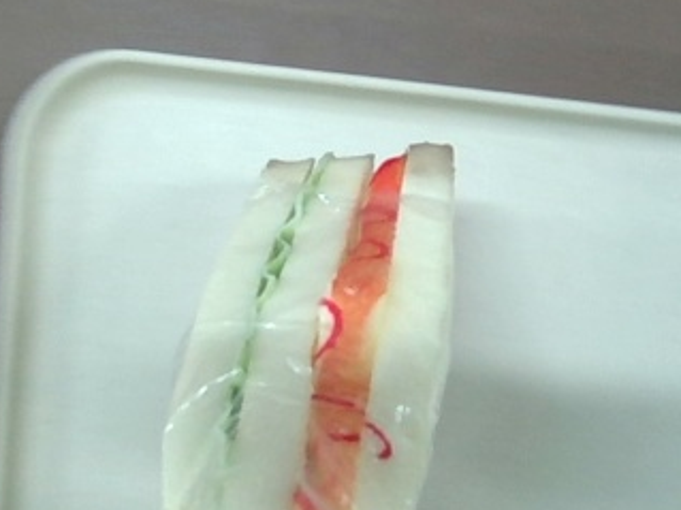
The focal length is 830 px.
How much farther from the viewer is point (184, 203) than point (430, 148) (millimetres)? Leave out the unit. 60
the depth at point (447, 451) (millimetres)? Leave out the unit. 254
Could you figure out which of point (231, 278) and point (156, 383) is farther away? point (156, 383)
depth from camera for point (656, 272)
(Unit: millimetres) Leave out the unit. 252
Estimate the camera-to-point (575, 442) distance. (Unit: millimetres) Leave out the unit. 252
